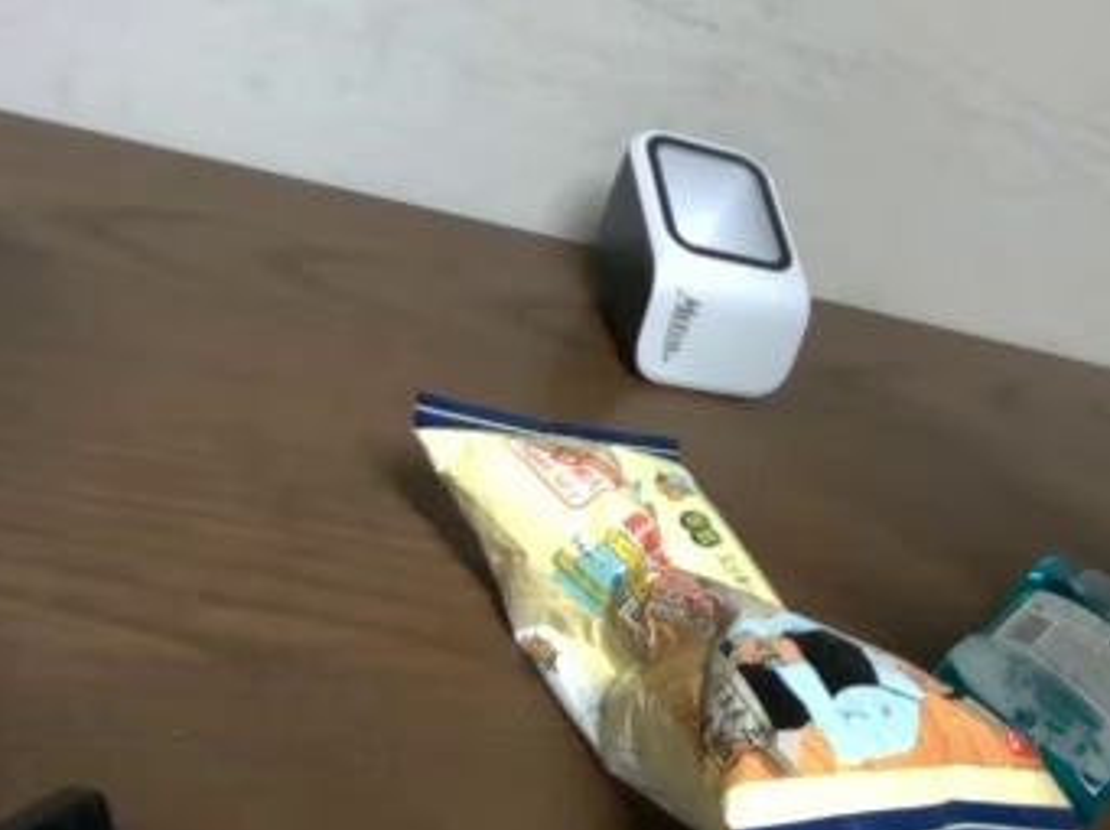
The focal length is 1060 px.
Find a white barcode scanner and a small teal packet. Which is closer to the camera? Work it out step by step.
White barcode scanner: pixel (704, 297), depth ≈ 49.0 cm
Small teal packet: pixel (1082, 672), depth ≈ 37.9 cm
Depths: 37.9 < 49.0
Closer to the camera: small teal packet
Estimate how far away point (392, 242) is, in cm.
54.2
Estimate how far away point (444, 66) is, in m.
0.547
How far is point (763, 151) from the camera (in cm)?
62.0
